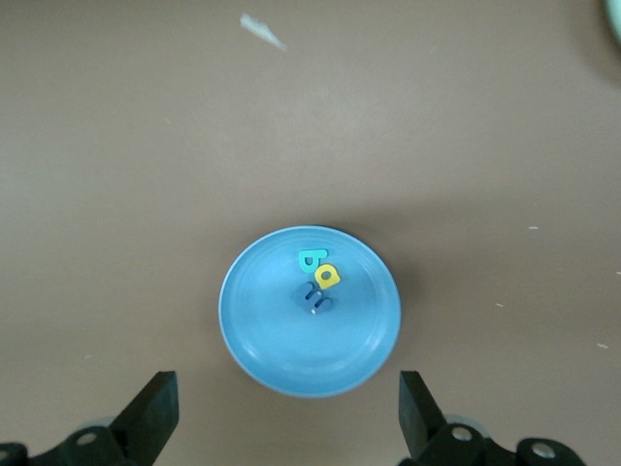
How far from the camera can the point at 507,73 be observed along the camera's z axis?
0.37 meters

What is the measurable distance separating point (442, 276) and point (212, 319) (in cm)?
26.8

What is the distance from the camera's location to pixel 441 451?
0.318ft

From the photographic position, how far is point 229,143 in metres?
0.40

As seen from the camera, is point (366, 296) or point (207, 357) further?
point (207, 357)

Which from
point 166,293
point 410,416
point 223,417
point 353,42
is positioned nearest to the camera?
point 410,416

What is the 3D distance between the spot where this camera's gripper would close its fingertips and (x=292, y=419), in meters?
0.34

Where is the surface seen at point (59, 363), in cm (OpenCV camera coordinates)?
(-31.3, 15.6, 46.0)

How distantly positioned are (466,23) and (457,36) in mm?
14

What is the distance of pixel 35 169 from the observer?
1.358 feet

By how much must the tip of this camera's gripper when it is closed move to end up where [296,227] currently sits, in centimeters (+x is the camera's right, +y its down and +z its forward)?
(-0.7, -7.2, 22.2)

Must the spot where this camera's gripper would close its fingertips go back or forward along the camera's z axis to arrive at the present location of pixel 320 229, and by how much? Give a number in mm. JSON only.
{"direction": "forward", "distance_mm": 224}

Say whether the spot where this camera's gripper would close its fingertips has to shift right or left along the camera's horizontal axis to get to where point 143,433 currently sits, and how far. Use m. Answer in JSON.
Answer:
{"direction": "left", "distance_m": 0.044}

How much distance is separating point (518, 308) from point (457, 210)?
13.4 cm

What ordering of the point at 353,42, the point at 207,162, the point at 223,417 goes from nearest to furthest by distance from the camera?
the point at 353,42 → the point at 207,162 → the point at 223,417

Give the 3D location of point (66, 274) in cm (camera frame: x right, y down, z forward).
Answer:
(-28.9, 4.3, 43.6)

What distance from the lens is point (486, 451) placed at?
0.10 meters

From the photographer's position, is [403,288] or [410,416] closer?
[410,416]

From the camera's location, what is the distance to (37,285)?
441 millimetres

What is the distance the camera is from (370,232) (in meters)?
0.41

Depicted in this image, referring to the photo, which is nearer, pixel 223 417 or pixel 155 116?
pixel 155 116

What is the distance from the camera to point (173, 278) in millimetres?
432

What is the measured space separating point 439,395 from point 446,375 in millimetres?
28

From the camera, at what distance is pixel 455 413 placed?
1.475ft

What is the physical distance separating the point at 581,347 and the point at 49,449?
669mm

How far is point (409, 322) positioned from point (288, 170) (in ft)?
0.72

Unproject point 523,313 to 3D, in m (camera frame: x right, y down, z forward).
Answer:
(0.237, 0.086, 0.422)
